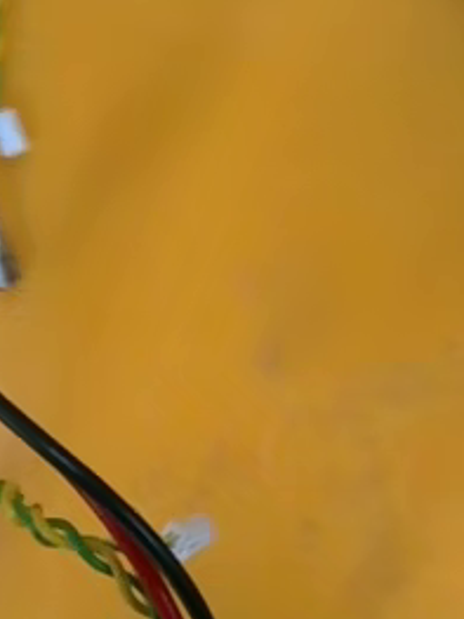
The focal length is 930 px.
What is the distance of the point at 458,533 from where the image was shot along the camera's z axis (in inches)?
7.86

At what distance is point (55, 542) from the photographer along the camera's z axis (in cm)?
19.4

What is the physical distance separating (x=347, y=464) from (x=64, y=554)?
0.06 m

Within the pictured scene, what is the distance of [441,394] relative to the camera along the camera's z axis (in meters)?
0.19

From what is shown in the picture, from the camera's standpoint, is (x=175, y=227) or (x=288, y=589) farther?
(x=288, y=589)

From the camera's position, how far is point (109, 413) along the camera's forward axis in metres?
0.19

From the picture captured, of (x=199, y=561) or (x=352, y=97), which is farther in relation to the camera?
(x=199, y=561)

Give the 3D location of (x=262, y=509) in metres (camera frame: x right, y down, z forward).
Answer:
(0.007, 0.043, 0.197)

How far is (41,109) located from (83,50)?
0.044 ft

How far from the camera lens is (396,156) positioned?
17.9 centimetres

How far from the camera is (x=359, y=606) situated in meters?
0.20

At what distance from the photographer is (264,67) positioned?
0.17 metres

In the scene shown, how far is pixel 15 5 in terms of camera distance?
0.558 feet

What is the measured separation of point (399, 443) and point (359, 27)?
83 millimetres

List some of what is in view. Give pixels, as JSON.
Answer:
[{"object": "red-and-black cable", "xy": [36, 434]}]

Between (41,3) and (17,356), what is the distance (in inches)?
2.65

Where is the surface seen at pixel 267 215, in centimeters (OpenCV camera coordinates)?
(0.7, -1.8, 18.1)
